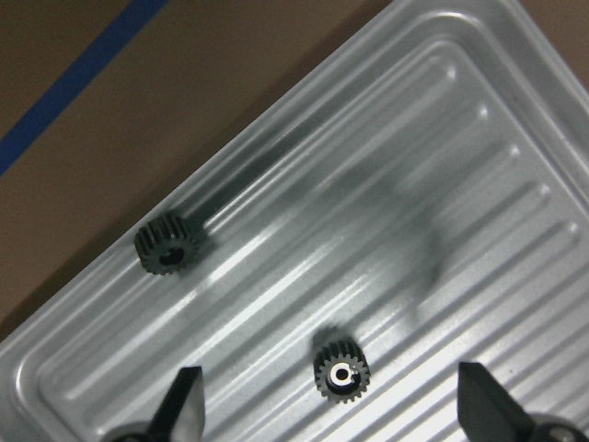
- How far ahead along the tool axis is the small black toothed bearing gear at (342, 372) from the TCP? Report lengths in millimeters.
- 10 mm
